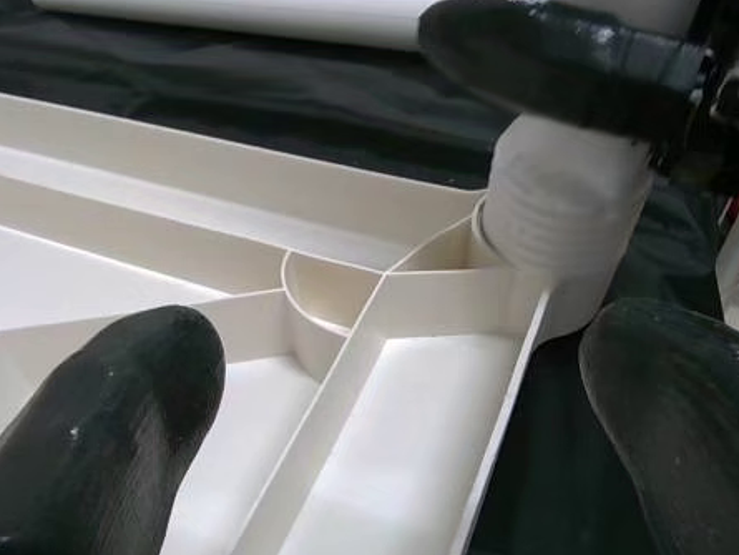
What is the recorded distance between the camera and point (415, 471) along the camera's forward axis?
0.631 ft

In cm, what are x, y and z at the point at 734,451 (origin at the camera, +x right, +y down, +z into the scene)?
(3.6, 1.7, 6.6)

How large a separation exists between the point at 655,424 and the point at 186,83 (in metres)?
0.336

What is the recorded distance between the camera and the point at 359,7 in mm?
385

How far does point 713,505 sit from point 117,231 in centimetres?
23.7

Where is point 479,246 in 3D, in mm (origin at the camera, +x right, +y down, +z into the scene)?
(37, -10, 229)

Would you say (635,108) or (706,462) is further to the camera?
(635,108)

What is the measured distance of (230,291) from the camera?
0.247 meters

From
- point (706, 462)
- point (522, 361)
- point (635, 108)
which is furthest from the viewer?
point (522, 361)

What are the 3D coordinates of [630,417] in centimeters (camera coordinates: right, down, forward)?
(3.5, 1.9, 8.9)

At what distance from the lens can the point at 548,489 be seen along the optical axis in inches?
7.77

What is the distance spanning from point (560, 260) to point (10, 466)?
17.9 cm

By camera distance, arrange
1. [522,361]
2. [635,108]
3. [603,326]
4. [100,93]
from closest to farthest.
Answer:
[603,326] → [635,108] → [522,361] → [100,93]

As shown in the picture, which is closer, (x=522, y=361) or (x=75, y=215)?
(x=522, y=361)

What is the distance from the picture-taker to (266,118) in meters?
0.335

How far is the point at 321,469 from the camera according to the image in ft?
0.645

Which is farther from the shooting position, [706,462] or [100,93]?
[100,93]

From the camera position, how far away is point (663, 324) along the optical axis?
3.33 inches

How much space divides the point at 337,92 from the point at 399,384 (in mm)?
193

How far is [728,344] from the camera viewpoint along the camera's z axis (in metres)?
0.076

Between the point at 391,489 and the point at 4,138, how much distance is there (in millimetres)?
257

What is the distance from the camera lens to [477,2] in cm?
16.1
